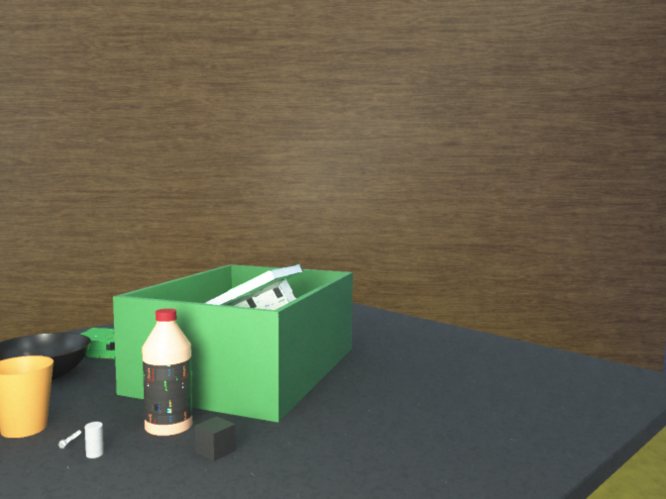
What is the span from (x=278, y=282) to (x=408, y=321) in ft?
1.812

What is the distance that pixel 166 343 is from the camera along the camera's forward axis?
2.484 feet

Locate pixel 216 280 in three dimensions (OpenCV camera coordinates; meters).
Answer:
(-0.258, 0.070, 1.190)

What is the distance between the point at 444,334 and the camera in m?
1.326

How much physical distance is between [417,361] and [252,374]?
1.368 ft

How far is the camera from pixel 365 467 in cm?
69.0

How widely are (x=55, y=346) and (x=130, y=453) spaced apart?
46.1 centimetres

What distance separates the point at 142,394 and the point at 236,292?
0.229 m

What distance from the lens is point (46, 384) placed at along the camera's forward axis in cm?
76.1

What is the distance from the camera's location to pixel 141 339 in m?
0.879

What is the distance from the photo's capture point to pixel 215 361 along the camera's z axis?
2.752ft

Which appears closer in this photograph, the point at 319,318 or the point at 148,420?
the point at 148,420

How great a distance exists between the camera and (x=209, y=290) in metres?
1.163

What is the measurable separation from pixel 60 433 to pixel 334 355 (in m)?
0.505

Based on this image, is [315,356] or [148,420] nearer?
[148,420]

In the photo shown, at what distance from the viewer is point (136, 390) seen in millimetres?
893

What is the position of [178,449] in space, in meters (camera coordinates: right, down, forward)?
(-0.208, 0.271, 0.722)

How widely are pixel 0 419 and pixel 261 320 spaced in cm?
38.9

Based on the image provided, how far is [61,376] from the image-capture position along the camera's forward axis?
986mm

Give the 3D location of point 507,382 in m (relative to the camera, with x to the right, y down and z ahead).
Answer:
(0.318, 0.244, 1.005)
